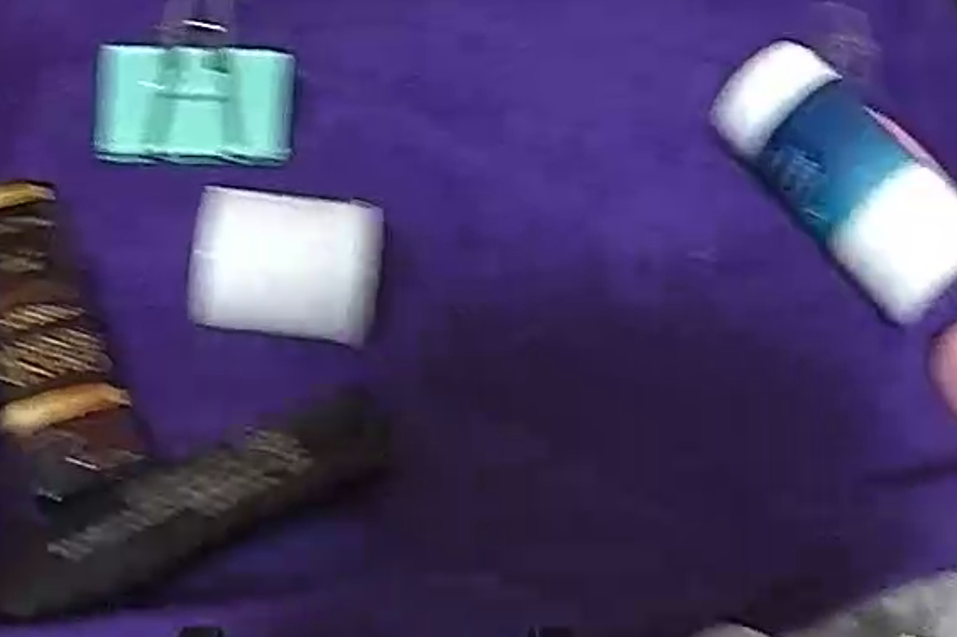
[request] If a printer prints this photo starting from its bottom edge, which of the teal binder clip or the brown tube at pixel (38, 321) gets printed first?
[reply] the brown tube
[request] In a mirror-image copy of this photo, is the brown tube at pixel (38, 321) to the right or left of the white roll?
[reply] right
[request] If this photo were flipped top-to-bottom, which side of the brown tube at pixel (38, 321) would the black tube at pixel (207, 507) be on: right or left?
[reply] right
